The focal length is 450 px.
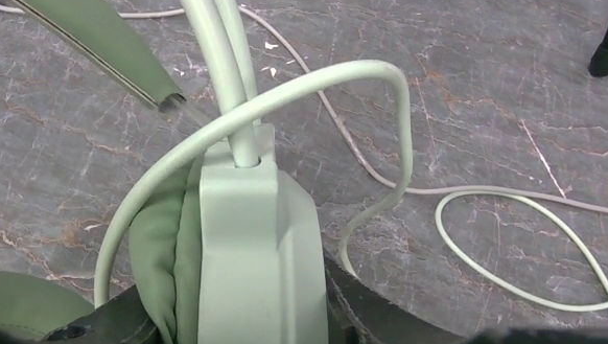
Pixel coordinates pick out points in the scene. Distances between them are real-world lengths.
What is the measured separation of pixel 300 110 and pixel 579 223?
222 millimetres

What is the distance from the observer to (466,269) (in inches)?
12.79

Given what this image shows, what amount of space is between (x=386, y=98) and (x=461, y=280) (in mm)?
149

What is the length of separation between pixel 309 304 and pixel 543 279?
0.29 metres

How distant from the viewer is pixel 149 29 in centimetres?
36.6

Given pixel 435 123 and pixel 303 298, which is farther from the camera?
pixel 435 123

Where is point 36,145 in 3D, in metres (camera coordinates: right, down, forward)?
(-0.197, -0.019, 0.313)

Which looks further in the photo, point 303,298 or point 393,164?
point 393,164

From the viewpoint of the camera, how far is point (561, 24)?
1.398 ft

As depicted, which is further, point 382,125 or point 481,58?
point 481,58

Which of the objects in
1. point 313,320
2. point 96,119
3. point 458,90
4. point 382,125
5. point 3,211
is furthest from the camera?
point 458,90

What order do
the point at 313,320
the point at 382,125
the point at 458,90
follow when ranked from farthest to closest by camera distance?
the point at 458,90, the point at 382,125, the point at 313,320

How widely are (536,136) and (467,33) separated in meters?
0.10

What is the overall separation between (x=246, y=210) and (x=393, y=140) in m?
0.27

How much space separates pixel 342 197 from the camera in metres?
0.33

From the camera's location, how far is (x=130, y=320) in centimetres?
7.8

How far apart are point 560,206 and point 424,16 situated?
0.19 meters

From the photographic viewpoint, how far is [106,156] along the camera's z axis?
0.32 m

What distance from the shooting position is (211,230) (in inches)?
3.87

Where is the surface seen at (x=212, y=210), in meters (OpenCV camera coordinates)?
(-0.020, 0.009, 0.097)

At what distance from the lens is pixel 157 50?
1.178 feet

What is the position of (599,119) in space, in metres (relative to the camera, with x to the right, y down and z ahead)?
(0.236, -0.041, 0.391)

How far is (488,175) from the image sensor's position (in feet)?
1.17
